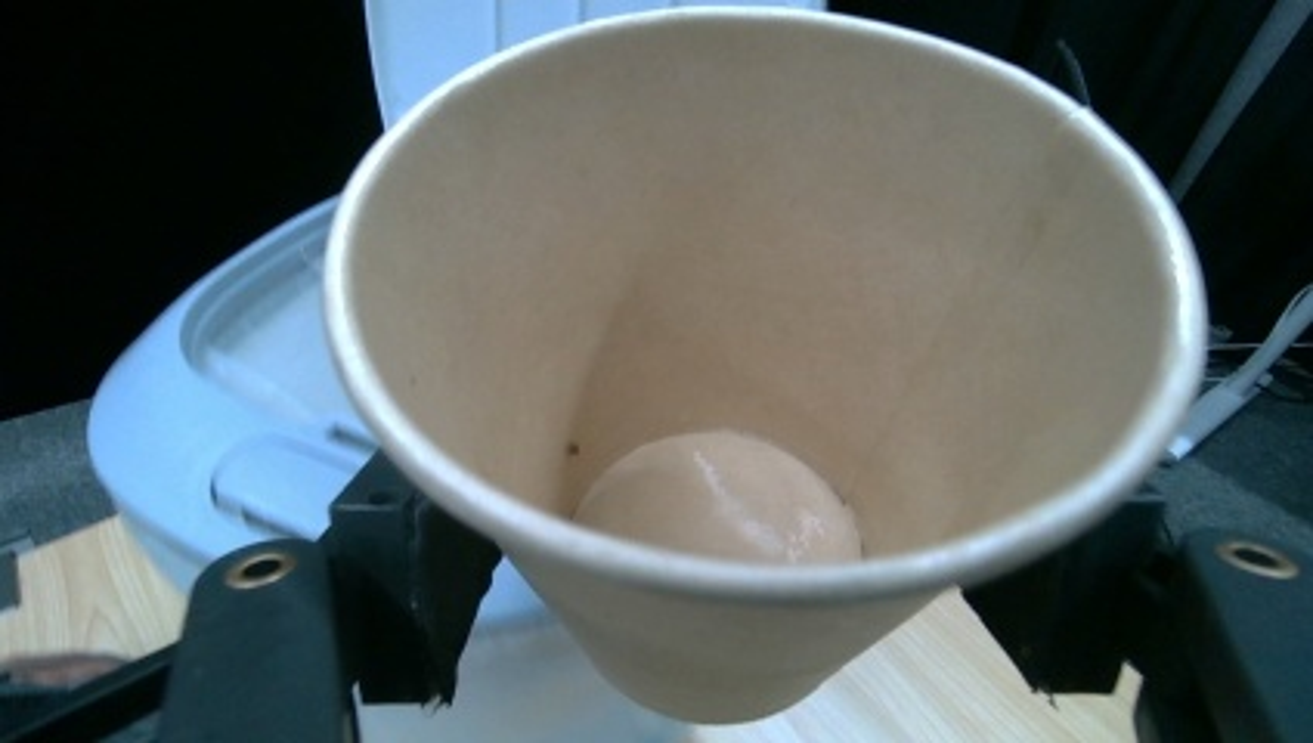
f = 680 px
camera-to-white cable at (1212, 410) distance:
154 centimetres
